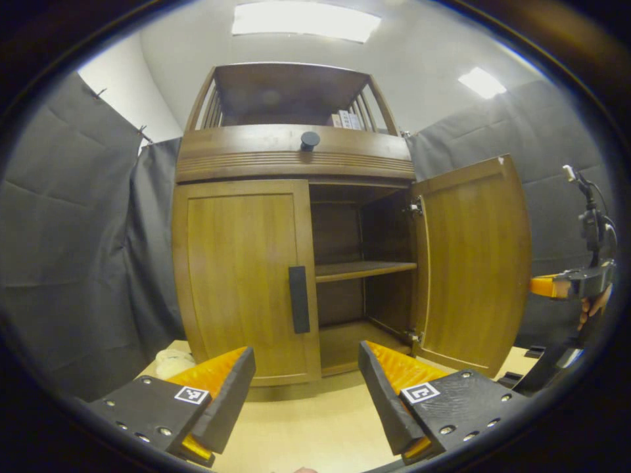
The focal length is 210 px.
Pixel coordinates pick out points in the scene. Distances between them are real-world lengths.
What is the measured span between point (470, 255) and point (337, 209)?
59.6 centimetres

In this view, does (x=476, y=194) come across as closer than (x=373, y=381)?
No

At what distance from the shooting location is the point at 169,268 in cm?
94.9

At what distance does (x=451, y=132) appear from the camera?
47.09 inches

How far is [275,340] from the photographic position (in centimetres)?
40.2

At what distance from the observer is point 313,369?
1.367 feet

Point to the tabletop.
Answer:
(307, 433)

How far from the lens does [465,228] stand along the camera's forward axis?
402 millimetres

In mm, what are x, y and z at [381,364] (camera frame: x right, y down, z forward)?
(50, 105, 121)

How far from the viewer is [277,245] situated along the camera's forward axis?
1.383 feet

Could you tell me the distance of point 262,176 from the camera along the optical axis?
436 millimetres

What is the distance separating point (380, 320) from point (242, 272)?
639 millimetres

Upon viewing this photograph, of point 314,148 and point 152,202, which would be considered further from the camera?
point 152,202

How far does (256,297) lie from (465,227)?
0.500 meters

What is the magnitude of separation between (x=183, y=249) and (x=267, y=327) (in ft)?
0.842

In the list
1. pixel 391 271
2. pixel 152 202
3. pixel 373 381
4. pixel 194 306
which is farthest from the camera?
pixel 152 202

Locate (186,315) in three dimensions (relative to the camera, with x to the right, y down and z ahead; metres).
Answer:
(-0.270, 0.191, 0.354)

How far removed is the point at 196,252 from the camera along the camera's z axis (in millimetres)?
373
